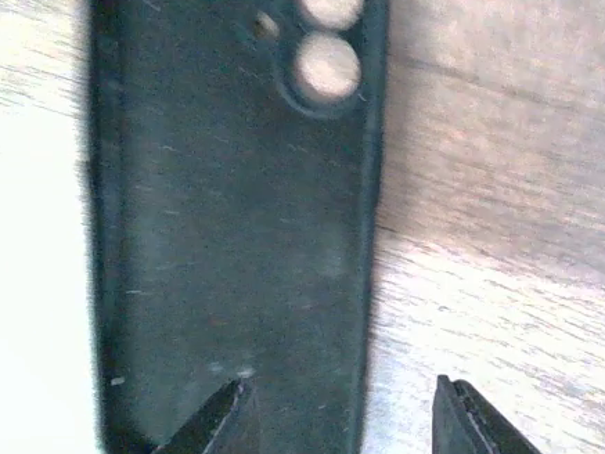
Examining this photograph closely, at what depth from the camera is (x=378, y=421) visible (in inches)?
5.81

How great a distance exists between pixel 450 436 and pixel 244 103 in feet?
0.305

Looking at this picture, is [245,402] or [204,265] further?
[204,265]

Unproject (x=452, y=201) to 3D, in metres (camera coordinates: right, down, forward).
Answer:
(0.037, -0.006, 0.132)

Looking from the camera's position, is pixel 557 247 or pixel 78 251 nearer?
pixel 557 247

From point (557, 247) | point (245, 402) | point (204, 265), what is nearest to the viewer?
point (245, 402)

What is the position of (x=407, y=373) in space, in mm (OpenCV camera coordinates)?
(28, 39, 143)

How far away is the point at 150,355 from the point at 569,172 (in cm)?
12.3

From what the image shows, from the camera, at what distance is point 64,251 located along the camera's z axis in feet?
0.524

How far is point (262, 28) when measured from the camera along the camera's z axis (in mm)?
134

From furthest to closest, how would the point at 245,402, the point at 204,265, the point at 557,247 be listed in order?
1. the point at 204,265
2. the point at 557,247
3. the point at 245,402

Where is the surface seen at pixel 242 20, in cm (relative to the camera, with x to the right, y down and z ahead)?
(-1.5, -5.2, 13.5)

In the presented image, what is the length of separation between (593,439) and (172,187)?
12.9 centimetres

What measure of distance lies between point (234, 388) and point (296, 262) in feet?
0.194

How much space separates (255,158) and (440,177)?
48 millimetres

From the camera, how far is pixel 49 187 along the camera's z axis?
0.514ft

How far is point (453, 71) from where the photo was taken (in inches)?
4.98

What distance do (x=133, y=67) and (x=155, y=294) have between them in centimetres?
6.2

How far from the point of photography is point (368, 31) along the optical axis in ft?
0.416

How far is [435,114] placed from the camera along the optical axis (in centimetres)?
12.9

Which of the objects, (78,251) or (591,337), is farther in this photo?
(78,251)

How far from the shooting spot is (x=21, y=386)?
17.2 cm

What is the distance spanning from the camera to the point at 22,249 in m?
0.163
